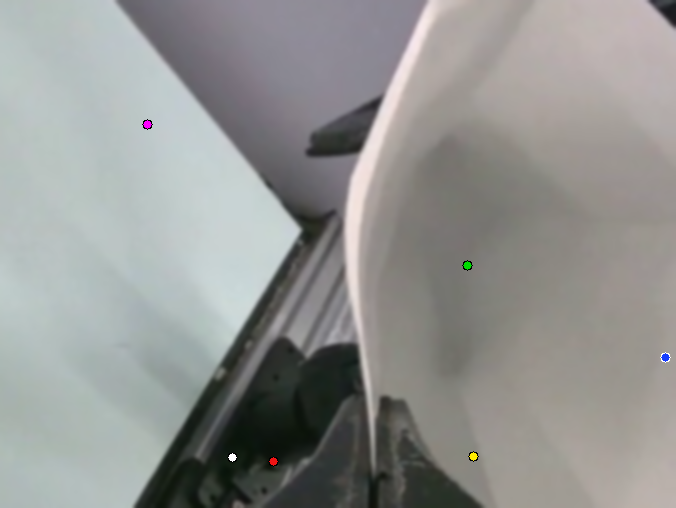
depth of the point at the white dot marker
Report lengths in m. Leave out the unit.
0.621
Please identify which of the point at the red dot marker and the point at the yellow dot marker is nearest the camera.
point at the yellow dot marker
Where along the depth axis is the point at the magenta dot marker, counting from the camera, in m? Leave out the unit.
0.723
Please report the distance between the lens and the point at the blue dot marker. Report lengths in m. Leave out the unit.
0.157
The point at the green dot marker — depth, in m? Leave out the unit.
0.166
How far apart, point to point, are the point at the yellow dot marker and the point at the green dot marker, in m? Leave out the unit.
0.041
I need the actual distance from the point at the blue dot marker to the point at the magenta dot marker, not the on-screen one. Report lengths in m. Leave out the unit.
0.631
